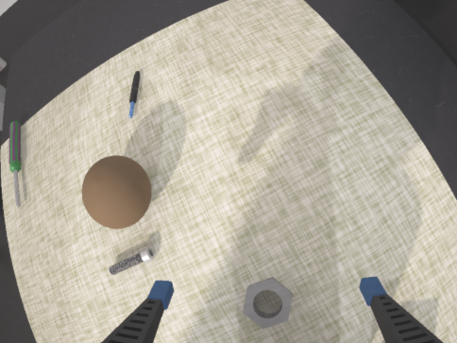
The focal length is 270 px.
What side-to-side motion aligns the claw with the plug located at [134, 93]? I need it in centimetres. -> left: 12.7
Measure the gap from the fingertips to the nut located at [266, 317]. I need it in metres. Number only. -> 0.058
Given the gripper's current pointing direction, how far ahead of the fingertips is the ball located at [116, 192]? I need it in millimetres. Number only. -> 46
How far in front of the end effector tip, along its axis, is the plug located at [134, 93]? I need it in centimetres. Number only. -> 14.6
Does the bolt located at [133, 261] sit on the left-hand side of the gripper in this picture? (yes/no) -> Yes.
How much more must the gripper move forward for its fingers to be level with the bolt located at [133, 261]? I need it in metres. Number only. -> 0.056
